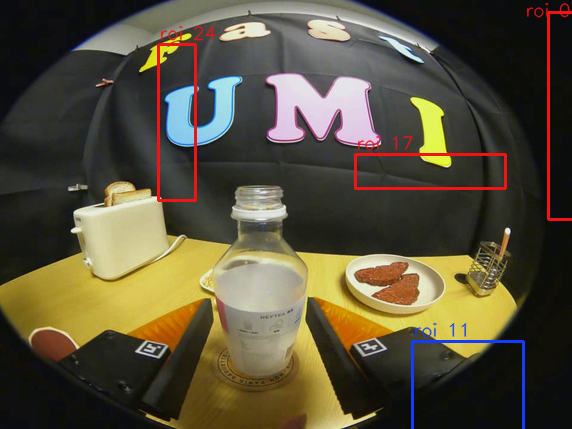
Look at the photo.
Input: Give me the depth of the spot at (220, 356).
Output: ~13.7 cm
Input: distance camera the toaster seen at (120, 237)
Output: ~27.9 cm
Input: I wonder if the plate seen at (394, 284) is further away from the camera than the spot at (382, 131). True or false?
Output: false
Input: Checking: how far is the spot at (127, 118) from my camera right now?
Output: ~55.4 cm
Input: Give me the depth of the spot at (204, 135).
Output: ~55.3 cm
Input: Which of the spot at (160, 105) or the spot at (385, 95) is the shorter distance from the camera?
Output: the spot at (385, 95)
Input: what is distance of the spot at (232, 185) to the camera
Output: ~57.8 cm
